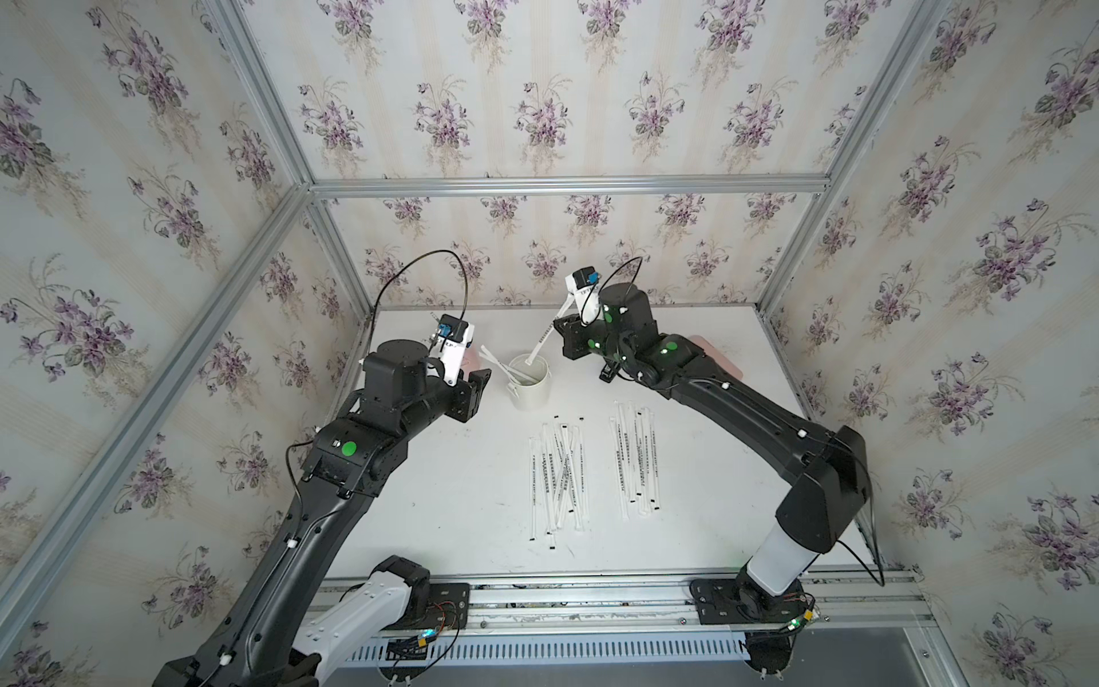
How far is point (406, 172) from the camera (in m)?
0.967
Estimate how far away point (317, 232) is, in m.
1.022
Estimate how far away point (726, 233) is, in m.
1.102
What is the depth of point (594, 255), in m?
1.148
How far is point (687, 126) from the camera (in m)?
0.906
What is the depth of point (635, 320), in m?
0.585
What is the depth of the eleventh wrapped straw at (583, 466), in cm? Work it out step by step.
Real size ≈ 22.3 cm
Edges: (579, 417), (587, 516)
Size in pixels = √((587 − 579)² + (516 − 417)²) = 99 px
Focal length ≈ 420 px
Distance from the camera = focal length × real size ÷ size in pixels = 420 × 22.3 ÷ 99 = 94.6 cm
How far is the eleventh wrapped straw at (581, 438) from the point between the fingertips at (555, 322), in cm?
31.3
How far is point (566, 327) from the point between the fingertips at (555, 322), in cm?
10.9
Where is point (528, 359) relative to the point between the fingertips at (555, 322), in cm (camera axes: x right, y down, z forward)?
-5.8, 7.2, 10.5
